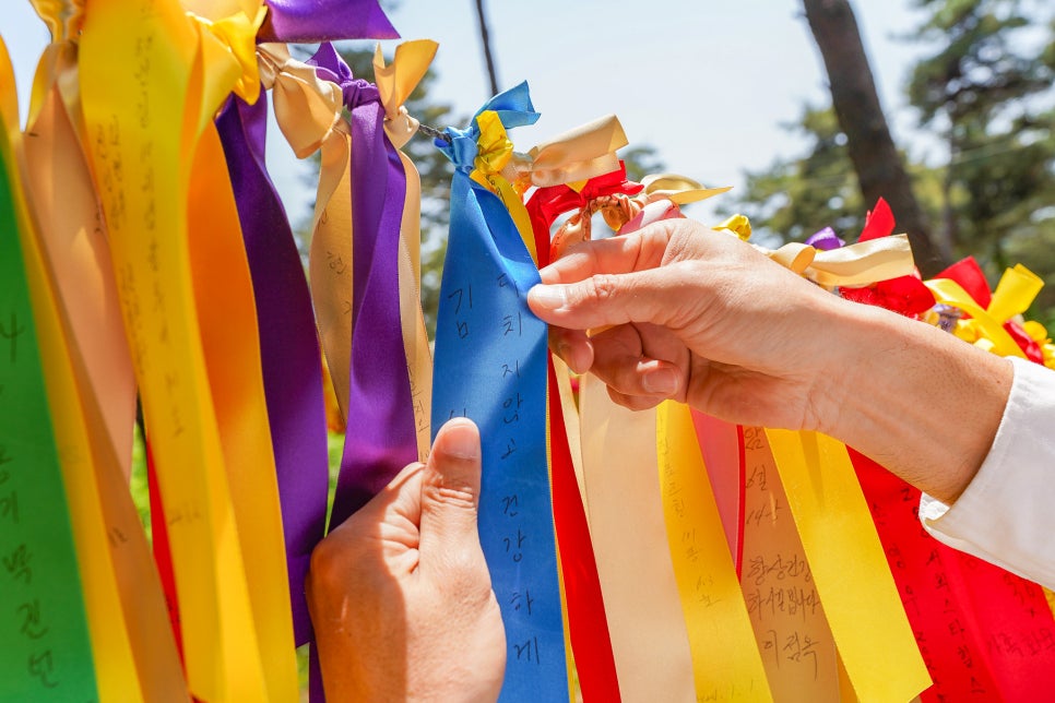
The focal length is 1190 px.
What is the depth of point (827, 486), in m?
0.738
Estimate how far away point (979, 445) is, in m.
0.713
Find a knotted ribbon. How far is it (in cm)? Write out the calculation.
Pixel: (282, 347)
Edge pixels: (247, 103), (308, 635)
Span in the image = sqrt((308 - 247)**2 + (635 - 103)**2) = 535 px
Actual span ~ 25.0 cm
Distance = focal length * actual span / span in the image = 1190 * 25.0 / 535 = 55.6 cm
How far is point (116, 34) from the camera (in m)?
0.491
